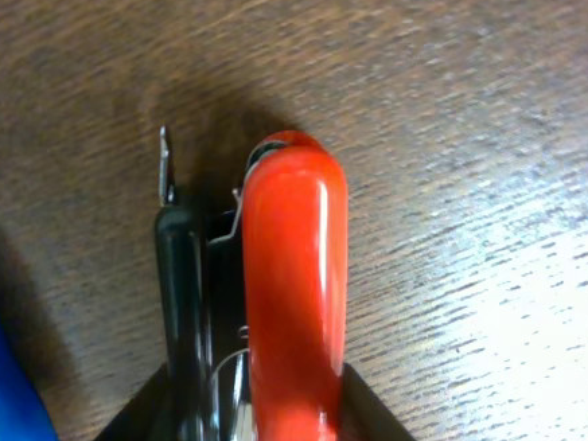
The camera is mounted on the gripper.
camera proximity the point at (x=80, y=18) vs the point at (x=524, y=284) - The point at (x=80, y=18)
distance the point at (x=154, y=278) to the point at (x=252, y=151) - 3.3 centimeters
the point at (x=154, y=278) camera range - 8.7 centimeters
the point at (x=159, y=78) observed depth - 7.6 centimeters
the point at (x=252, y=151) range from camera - 7.9 centimeters
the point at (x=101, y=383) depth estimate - 9.5 centimeters
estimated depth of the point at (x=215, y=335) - 8.2 centimeters
